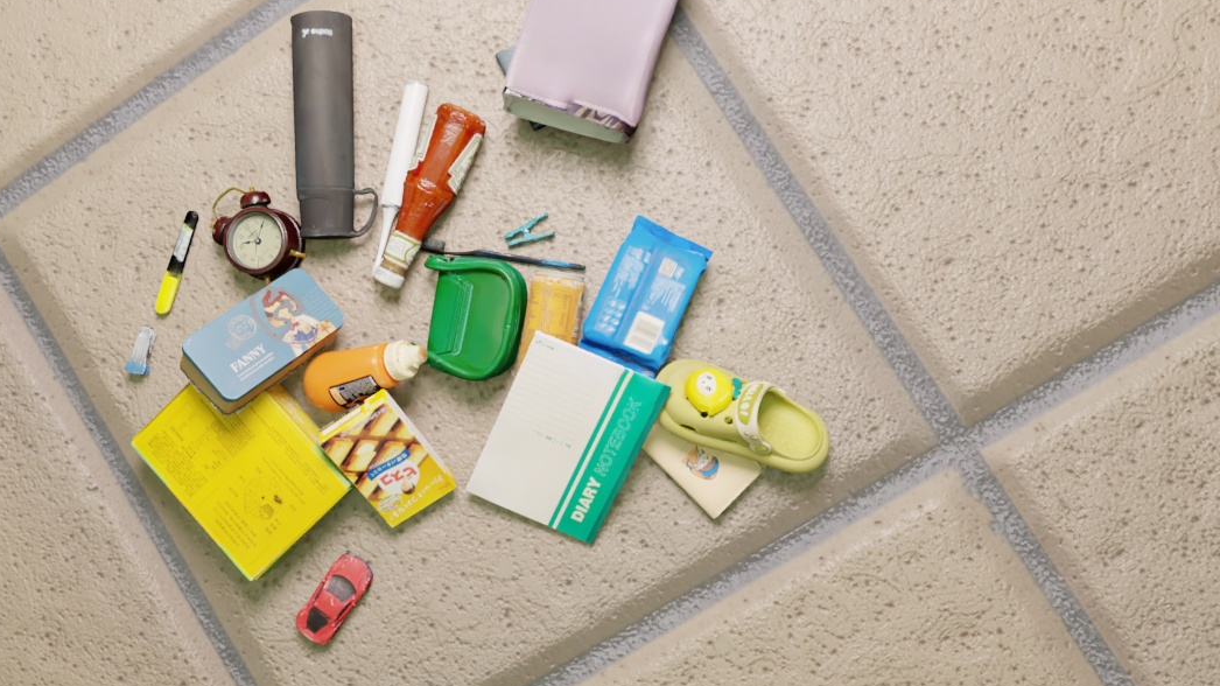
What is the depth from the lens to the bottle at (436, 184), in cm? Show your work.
Edge pixels: (467, 110), (386, 285)
Actual span parallel to the image plane ~ 20.9 cm
Span in pixels = sqrt((467 - 386)**2 + (285 - 110)**2) = 193 px
Focal length ~ 1070 px
Distance from the camera = focal length * actual span / span in pixels = 1070 * 20.9 / 193 = 115.9 cm
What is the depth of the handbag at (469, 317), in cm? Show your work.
Edge pixels: (475, 257), (475, 380)
Actual span parallel to the image plane ~ 13.3 cm
Span in pixels = 380 - 257 = 123 px
Distance from the camera = focal length * actual span / span in pixels = 1070 * 13.3 / 123 = 115.7 cm
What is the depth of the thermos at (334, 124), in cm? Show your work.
Edge pixels: (315, 10), (342, 238)
Actual span parallel to the image plane ~ 25.3 cm
Span in pixels = sqrt((342 - 315)**2 + (238 - 10)**2) = 230 px
Distance from the camera = focal length * actual span / span in pixels = 1070 * 25.3 / 230 = 117.7 cm
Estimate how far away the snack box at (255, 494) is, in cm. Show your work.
Edge pixels: (182, 390), (307, 532)
Actual span parallel to the image plane ~ 21.0 cm
Span in pixels = sqrt((307 - 182)**2 + (532 - 390)**2) = 189 px
Distance from the camera = focal length * actual span / span in pixels = 1070 * 21.0 / 189 = 118.9 cm
